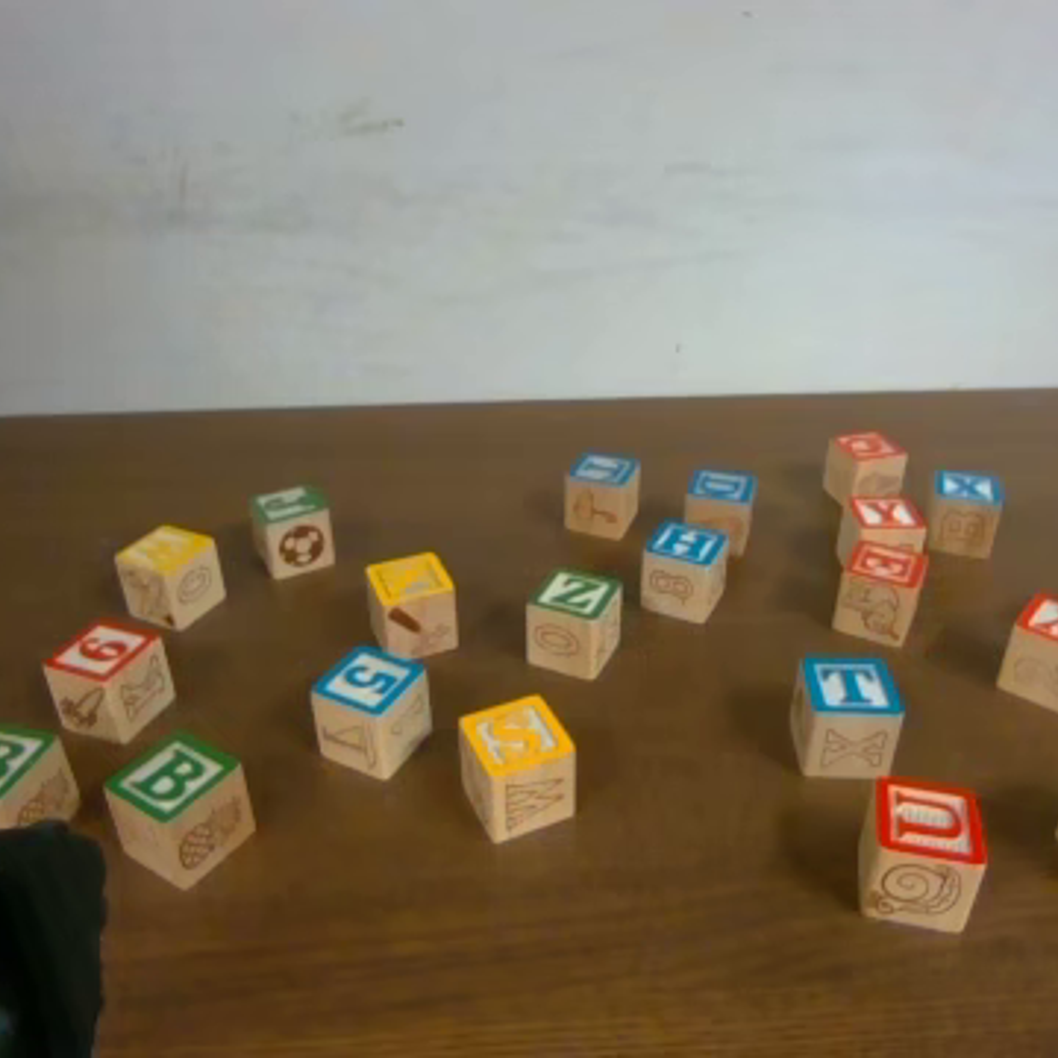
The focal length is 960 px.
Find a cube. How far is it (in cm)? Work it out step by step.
Location: (174, 794)
Endpoints: (126, 852), (238, 762)
Size in pixels = √((238 - 126)² + (852 - 762)²) = 144 px
Actual size ≈ 4.5 cm
Distance from the camera = focal length · actual size / size in pixels = 960 · 4.5 / 144 = 30.0 cm
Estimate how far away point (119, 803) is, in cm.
28.9
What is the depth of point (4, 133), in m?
0.52
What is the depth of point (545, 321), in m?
0.60
